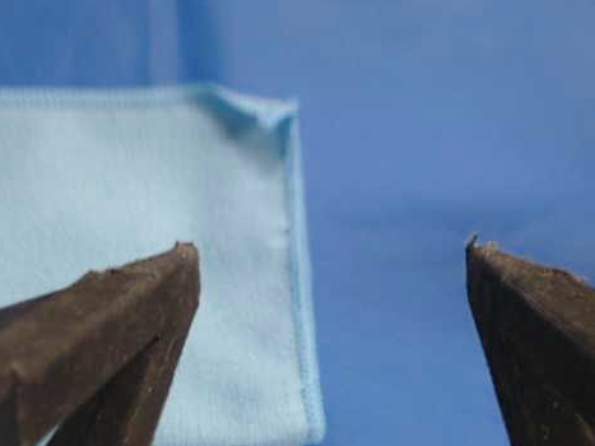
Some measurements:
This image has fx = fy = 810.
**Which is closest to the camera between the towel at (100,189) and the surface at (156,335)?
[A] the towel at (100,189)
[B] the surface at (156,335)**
B

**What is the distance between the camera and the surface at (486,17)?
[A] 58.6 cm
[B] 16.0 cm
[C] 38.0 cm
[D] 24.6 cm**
C

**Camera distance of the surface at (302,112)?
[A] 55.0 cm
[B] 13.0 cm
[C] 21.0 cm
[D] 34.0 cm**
D

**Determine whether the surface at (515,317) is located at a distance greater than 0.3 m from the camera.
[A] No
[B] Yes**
A

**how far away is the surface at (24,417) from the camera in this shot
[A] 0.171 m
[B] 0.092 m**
B

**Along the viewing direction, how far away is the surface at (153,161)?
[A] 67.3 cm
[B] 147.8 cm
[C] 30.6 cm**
C

